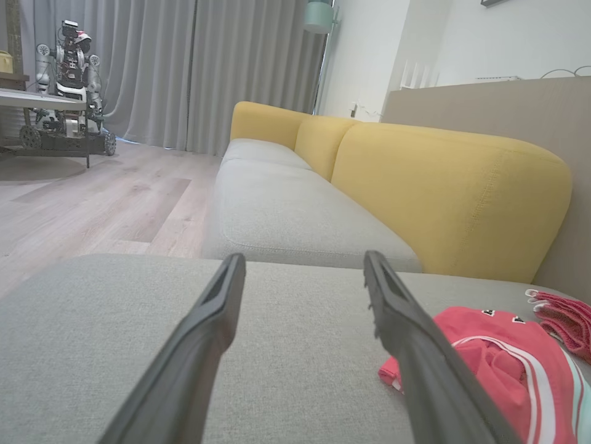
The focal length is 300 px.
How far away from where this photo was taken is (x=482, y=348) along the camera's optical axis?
27.2 cm

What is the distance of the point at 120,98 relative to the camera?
320.8 cm

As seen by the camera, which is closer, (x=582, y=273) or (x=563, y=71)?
(x=582, y=273)

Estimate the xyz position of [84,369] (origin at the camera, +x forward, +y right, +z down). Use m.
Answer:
(0.272, -0.193, 0.134)

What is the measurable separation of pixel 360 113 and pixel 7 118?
2.915 m

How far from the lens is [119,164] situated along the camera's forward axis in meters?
2.366

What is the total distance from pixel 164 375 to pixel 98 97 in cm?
305.0

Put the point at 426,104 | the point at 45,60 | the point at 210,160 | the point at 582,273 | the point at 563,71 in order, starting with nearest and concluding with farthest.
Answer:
the point at 582,273
the point at 563,71
the point at 426,104
the point at 45,60
the point at 210,160

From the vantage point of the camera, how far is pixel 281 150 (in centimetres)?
227.2

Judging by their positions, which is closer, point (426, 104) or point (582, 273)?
point (582, 273)

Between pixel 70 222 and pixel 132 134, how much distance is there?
2.403 metres

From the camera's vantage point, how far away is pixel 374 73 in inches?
78.27

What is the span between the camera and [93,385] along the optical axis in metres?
0.259

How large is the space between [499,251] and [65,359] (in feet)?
2.861

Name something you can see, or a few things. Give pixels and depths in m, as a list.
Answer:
- garment (499, 358): 0.263 m
- low table (0, 98): 1.465 m

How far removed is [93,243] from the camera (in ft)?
3.957

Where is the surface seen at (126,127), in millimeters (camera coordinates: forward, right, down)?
(3326, -1898, -1053)

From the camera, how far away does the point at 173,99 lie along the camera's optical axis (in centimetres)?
326.5
